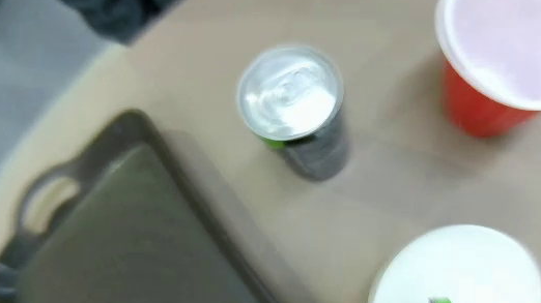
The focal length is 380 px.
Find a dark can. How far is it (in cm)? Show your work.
Location: (290, 96)
Endpoints: (268, 145), (338, 71)
Span in pixels = √((338 − 268)² + (145 − 71)²) = 102 px
Actual span ≈ 5.0 cm
Depth = focal length × actual span ÷ span in pixels = 380 × 5.0 ÷ 102 = 18.6 cm
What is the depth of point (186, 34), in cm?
33.2
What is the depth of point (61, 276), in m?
0.303
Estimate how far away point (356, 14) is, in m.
0.308
